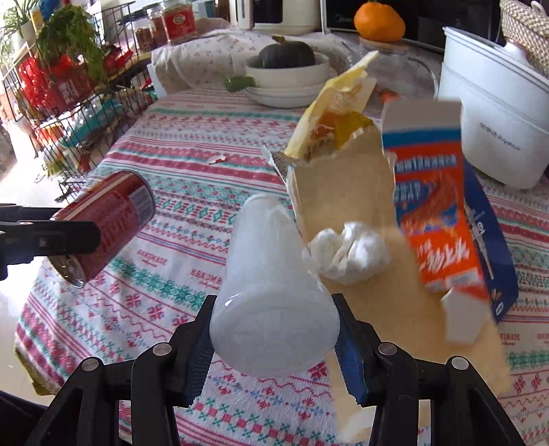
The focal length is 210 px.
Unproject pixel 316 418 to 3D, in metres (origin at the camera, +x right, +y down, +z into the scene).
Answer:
(0.028, 0.127, 0.128)

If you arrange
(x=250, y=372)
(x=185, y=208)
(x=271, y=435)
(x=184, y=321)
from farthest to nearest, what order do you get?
(x=185, y=208), (x=184, y=321), (x=271, y=435), (x=250, y=372)

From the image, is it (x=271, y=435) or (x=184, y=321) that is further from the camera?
(x=184, y=321)

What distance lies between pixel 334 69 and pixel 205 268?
15.99 inches

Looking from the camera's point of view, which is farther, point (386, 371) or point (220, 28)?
point (220, 28)

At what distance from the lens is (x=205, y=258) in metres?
0.216

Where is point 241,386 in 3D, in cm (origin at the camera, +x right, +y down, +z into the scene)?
(-2.4, 10.9, 14.5)

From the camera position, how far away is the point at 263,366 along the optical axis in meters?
0.085

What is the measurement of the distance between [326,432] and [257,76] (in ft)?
1.479

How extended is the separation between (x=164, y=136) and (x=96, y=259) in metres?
0.304

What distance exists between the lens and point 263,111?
386 millimetres

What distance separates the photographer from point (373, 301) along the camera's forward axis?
0.171 m

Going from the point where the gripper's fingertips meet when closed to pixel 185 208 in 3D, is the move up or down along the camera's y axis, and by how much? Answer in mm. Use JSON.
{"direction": "up", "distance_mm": 61}

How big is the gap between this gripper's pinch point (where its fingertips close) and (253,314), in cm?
4.9

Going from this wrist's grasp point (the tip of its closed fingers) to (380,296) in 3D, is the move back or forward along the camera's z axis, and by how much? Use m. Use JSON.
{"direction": "forward", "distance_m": 0.043}

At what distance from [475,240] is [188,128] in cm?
42.2

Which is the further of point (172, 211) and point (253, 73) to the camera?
point (253, 73)

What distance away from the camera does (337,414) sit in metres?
0.128

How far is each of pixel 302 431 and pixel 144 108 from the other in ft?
2.331

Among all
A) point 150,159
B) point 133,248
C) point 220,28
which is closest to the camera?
point 133,248

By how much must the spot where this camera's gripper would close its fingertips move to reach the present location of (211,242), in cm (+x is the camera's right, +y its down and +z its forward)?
(-6.1, -2.5, 9.7)

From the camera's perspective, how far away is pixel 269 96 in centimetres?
35.5

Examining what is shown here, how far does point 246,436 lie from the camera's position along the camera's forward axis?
0.397ft

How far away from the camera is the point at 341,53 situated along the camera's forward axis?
362 mm

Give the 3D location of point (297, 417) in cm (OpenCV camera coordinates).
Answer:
(1.5, 12.6, 12.9)

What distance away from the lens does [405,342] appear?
0.494 feet

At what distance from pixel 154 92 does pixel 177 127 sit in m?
0.385
